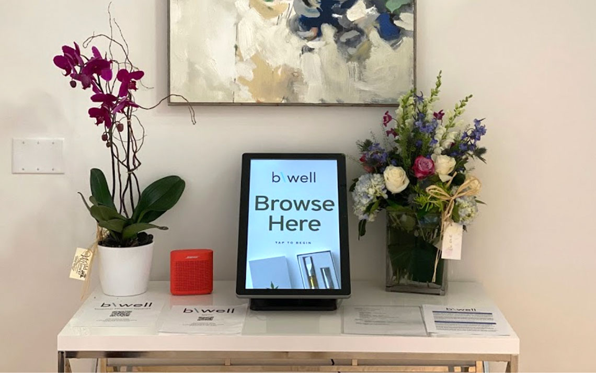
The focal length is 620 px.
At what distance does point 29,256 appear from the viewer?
1812 mm

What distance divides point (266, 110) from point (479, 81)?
24.2 inches

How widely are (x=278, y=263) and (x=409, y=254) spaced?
356 millimetres

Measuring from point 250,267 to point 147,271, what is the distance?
11.7 inches

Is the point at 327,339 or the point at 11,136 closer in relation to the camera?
the point at 327,339

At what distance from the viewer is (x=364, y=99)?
69.5 inches

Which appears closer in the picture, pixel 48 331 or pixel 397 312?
pixel 397 312

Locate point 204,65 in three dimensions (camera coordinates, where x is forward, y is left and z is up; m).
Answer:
(1.76, 0.27, 0.34)

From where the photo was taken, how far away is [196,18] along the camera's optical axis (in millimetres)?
1745

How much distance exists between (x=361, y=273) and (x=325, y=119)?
1.53ft

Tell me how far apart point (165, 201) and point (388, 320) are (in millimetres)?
692

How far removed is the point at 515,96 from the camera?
1.78m

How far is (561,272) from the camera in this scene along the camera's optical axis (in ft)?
5.93

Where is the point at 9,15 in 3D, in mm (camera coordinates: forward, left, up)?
(1757, 818, 484)

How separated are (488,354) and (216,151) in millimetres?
918

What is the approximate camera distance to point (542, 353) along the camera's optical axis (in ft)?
5.98

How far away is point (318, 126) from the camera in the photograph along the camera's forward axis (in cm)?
180

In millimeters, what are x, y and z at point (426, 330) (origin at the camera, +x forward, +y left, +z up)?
(1419, -295, -329)

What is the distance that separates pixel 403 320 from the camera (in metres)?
1.48

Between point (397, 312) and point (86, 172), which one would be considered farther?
point (86, 172)

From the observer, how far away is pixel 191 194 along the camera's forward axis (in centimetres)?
181
